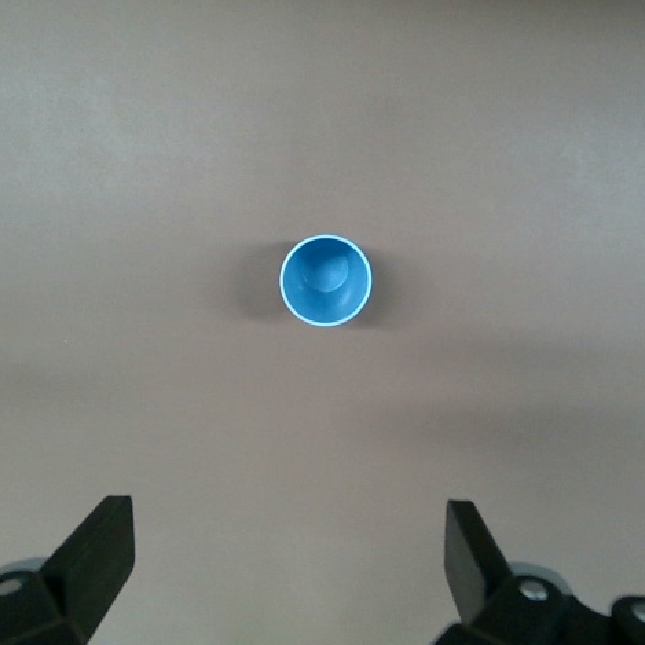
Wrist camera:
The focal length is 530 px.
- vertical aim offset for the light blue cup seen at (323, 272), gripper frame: up 6.0 cm
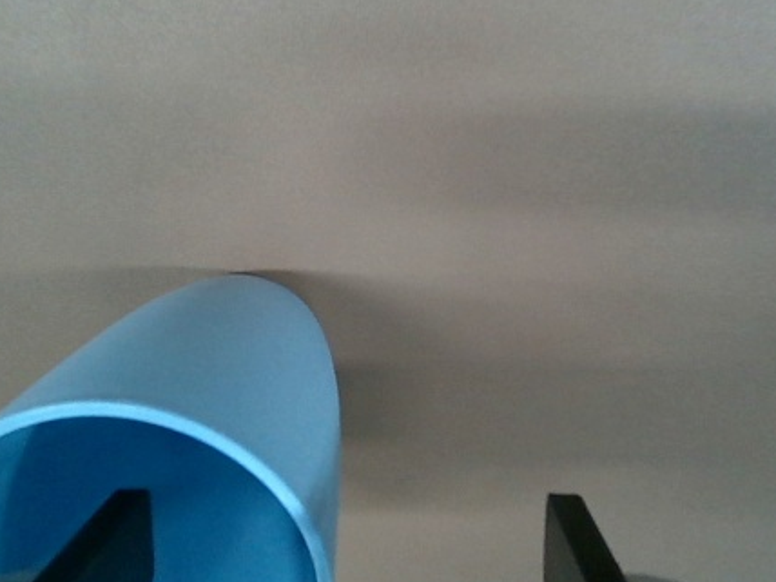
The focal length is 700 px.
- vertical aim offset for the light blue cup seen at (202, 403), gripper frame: up 3.7 cm
